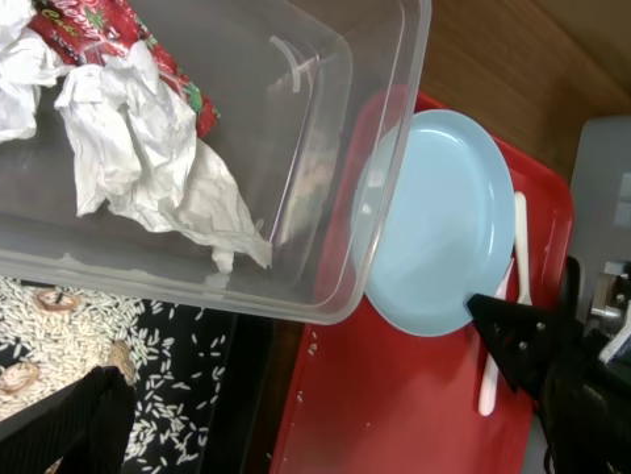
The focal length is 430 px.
camera distance: the point at (95, 398) less than the point at (400, 295)? (Y/N) Y
camera distance: the point at (100, 263) less than the point at (352, 431)? (Y/N) Y
camera distance: the point at (554, 233) less than the point at (466, 41)? (Y/N) N
Is the point at (598, 217) nearer than 30 centimetres to the camera or not? (Y/N) N
How far from the point at (95, 398) is the point at (554, 233)? Report lengths in centimetres. 47.8 centimetres
